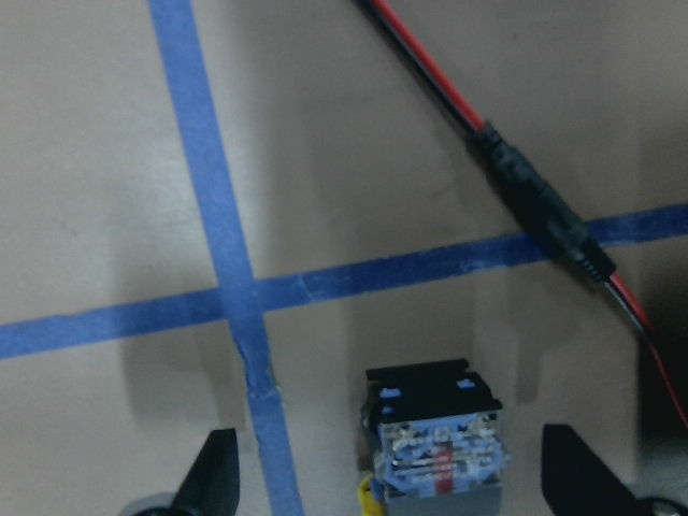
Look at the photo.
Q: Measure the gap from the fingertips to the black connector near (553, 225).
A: Roughly 84 mm
